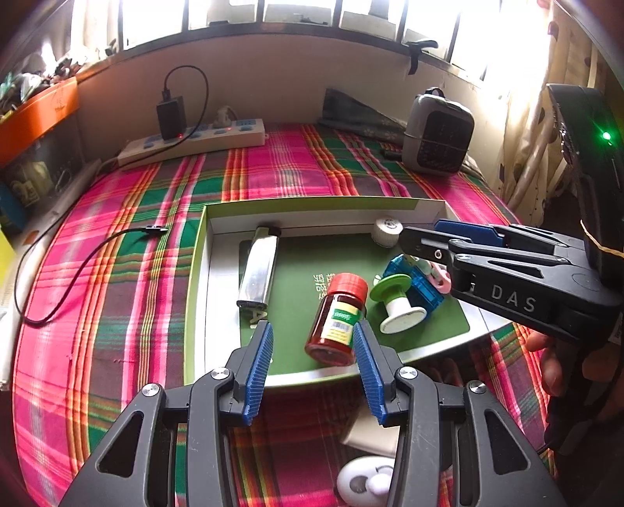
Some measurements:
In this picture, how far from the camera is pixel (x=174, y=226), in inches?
8.4 inches from the camera.
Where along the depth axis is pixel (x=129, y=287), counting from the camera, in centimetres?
Estimated at 16.5 centimetres.
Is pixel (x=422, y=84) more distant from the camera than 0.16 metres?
yep
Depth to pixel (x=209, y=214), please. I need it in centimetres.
I'd say 19.1 centimetres.
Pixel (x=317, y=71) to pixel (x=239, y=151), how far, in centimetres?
Roughly 22.6 centimetres.
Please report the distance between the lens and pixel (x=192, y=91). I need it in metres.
I'd say 0.315 metres.
